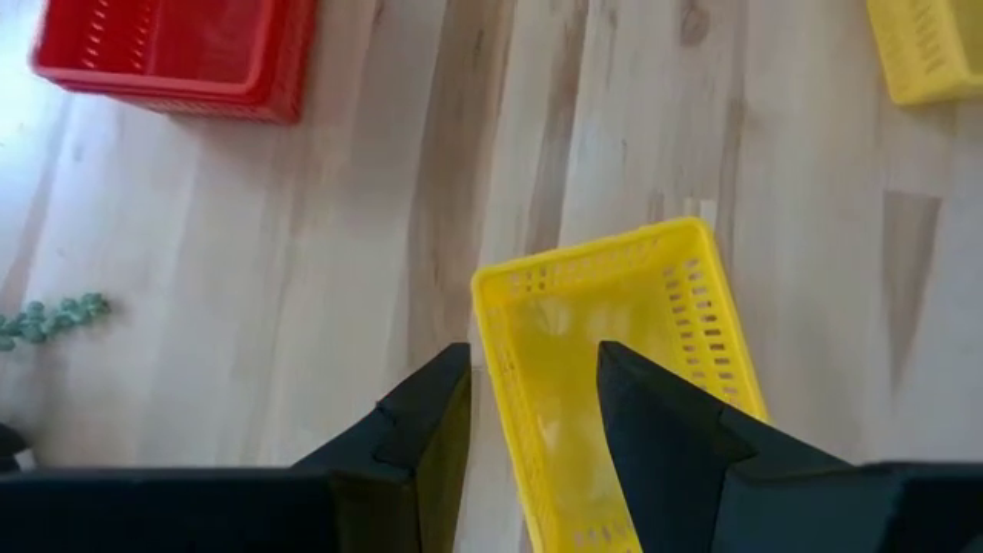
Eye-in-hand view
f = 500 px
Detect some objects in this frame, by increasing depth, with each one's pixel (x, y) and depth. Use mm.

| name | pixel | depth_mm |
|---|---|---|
| yellow plastic basket | [930, 49] | 257 |
| yellow plastic basket | [659, 291] | 280 |
| green plant sprig | [37, 324] | 287 |
| red plastic basket | [243, 59] | 300 |

